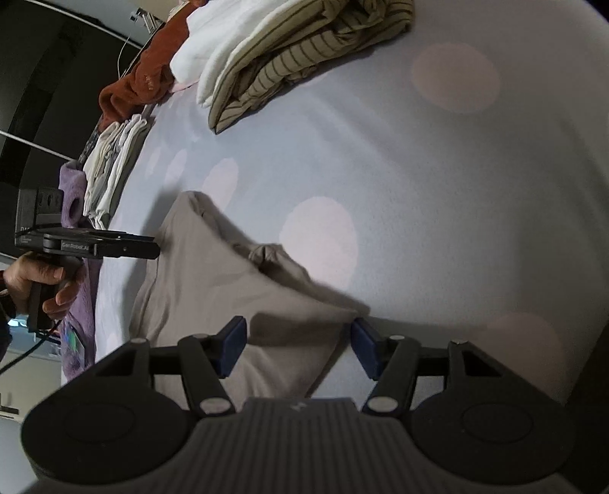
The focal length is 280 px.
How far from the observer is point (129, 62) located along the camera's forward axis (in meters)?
1.362

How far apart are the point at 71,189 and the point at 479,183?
0.861 metres

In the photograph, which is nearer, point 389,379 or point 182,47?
point 389,379

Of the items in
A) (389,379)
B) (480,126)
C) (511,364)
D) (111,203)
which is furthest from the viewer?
(111,203)

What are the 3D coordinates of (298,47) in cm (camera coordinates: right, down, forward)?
(-0.3, -17.1, 19.0)

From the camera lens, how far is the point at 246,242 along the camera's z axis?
230 millimetres

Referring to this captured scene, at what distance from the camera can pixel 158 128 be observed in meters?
0.534

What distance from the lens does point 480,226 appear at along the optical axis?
4.81 inches

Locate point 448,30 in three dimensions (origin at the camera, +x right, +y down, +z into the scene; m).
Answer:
(0.116, -0.178, 0.150)

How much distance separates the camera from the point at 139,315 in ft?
0.923

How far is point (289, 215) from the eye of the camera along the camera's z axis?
208 mm

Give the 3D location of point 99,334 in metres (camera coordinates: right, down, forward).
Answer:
(-0.451, 0.181, 0.492)

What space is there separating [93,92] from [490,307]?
222.1cm

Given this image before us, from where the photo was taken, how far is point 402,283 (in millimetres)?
144

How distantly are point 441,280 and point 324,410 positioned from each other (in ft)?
0.336

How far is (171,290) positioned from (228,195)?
0.357ft

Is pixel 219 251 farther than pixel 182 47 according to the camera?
No

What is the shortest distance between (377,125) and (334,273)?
0.106m

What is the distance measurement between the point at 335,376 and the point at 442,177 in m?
0.124

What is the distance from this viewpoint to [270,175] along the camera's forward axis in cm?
23.5

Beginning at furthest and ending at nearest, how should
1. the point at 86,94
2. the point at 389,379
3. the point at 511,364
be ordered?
the point at 86,94 → the point at 511,364 → the point at 389,379

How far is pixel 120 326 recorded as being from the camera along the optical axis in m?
0.392

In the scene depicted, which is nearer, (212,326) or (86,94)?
(212,326)
